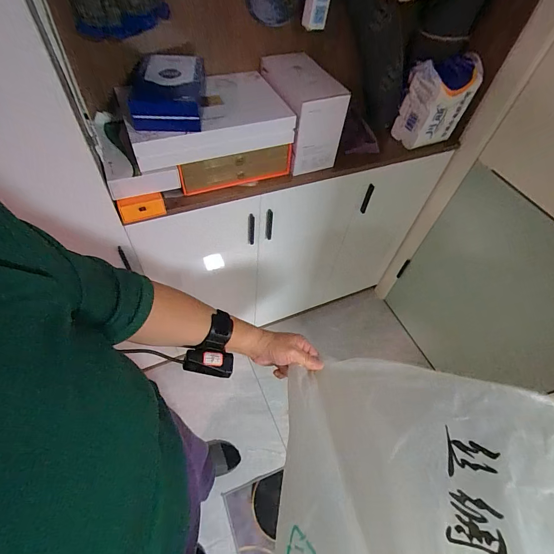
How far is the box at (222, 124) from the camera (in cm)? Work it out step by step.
Opposite edges: (131, 145), (294, 113)
True size ≈ 39.8 cm
Apparent size = √((294 - 131)² + (145 - 113)²) = 166 px
Focal length ≈ 320 px
Depth = focal length × true size / apparent size = 320 × 39.8 / 166 = 76.7 cm
